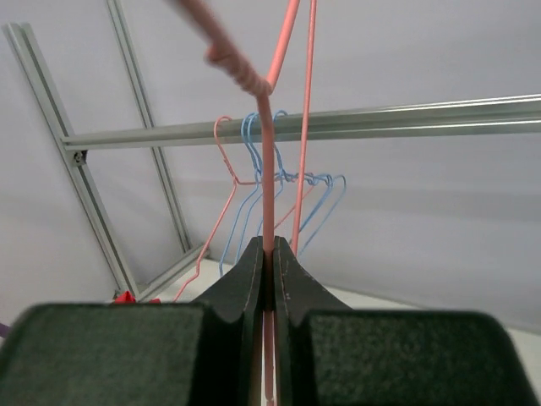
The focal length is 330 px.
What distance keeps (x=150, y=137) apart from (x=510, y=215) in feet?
2.233

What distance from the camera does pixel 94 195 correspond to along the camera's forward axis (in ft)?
2.616

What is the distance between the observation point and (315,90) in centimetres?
68.5

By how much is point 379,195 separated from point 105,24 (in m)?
0.826

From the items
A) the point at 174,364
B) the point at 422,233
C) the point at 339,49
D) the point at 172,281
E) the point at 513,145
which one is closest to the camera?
the point at 174,364

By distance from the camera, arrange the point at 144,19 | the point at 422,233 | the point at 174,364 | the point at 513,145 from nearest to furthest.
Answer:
the point at 174,364, the point at 513,145, the point at 422,233, the point at 144,19

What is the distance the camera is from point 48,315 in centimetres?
3.3

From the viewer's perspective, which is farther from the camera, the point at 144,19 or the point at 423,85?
the point at 144,19

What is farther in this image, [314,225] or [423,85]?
[314,225]

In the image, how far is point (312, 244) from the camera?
0.898m

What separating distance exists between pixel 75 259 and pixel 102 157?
0.931 feet

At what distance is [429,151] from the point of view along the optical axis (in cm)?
63.9

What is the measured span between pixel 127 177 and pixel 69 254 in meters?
0.264

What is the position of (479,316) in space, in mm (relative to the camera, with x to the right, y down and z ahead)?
(21, 11, 33)

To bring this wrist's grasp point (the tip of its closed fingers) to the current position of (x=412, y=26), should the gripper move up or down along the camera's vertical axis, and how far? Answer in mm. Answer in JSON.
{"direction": "up", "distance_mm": 322}

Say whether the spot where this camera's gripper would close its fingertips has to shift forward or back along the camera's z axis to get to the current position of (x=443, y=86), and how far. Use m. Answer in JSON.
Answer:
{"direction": "forward", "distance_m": 0.416}

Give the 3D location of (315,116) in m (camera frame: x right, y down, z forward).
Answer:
(0.053, -0.109, 0.396)

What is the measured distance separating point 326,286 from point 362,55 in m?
0.590

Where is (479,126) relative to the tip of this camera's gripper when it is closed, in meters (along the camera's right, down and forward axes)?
(0.201, -0.095, 0.164)

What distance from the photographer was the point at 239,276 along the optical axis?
3.88 inches

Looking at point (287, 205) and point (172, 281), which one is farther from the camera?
point (172, 281)

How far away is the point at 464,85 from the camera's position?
1.799 feet

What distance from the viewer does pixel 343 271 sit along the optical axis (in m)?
0.881

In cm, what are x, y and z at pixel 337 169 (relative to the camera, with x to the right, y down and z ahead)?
(15.3, -8.7, 76.1)

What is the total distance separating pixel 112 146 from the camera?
646 millimetres

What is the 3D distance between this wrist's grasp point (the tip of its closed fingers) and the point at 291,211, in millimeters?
719

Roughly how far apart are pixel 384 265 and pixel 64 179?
0.827 meters
